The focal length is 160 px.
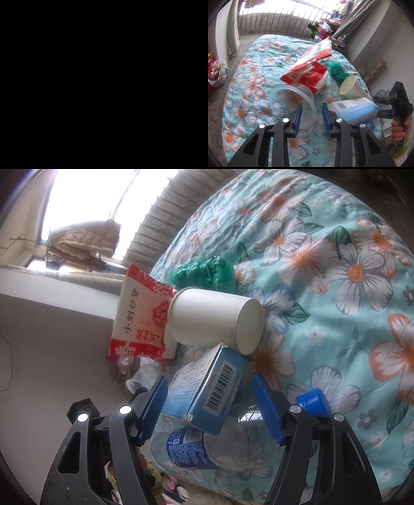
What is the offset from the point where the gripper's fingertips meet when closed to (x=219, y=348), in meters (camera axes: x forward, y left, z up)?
(0.002, -0.005, 0.028)

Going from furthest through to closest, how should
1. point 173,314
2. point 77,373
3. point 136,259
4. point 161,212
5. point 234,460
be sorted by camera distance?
point 136,259, point 161,212, point 77,373, point 173,314, point 234,460

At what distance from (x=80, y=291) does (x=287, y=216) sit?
1488mm

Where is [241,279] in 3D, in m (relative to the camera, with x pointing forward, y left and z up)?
(0.196, -0.040, 0.078)

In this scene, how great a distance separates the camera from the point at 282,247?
5.80 inches

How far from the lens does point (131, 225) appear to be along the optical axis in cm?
155.3

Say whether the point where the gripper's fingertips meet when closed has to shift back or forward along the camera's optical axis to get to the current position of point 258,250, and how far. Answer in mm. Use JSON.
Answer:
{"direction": "forward", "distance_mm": 50}

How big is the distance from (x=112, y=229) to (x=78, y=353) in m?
1.416

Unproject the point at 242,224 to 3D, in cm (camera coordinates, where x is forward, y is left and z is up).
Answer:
(19.4, -4.8, 17.5)

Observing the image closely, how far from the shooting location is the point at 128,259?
2.020 meters

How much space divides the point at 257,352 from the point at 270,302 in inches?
2.15

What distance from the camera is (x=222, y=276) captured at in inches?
6.97

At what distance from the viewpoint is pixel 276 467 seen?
115mm

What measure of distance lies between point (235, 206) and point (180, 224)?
2133 millimetres

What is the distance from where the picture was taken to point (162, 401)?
0.341 ft

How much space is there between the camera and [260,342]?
161 mm

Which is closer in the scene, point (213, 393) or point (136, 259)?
point (213, 393)

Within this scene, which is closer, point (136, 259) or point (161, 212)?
point (161, 212)

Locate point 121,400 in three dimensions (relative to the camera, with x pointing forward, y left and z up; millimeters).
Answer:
(1341, 916, -630)

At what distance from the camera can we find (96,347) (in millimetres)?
1201

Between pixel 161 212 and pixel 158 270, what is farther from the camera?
pixel 161 212

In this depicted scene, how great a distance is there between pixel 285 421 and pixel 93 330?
1447mm

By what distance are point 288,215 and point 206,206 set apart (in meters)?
0.270

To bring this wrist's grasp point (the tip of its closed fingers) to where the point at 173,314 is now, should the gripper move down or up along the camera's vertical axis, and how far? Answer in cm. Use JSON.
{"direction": "up", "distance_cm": 6.3}

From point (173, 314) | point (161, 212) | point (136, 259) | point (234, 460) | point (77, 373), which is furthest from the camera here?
point (136, 259)

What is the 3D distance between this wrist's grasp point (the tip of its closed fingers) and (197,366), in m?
0.029

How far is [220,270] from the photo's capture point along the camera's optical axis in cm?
17.8
